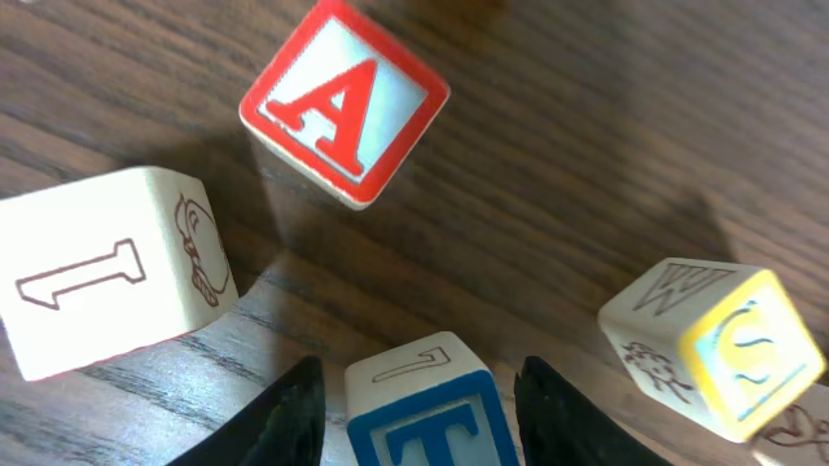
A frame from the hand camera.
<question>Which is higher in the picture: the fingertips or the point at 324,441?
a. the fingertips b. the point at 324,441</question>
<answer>a. the fingertips</answer>
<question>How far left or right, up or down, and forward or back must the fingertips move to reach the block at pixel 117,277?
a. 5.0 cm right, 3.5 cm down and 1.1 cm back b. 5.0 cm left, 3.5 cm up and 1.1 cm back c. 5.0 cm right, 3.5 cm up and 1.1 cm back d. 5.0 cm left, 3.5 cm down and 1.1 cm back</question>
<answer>b. 5.0 cm left, 3.5 cm up and 1.1 cm back</answer>
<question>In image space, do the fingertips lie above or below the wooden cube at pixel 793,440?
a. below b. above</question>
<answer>b. above</answer>
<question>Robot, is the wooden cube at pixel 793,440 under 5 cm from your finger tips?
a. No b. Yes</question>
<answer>a. No</answer>
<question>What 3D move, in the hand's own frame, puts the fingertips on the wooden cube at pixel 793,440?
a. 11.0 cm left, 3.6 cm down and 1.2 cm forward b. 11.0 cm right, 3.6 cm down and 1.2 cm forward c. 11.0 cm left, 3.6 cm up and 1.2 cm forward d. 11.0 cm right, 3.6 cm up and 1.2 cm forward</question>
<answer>b. 11.0 cm right, 3.6 cm down and 1.2 cm forward</answer>
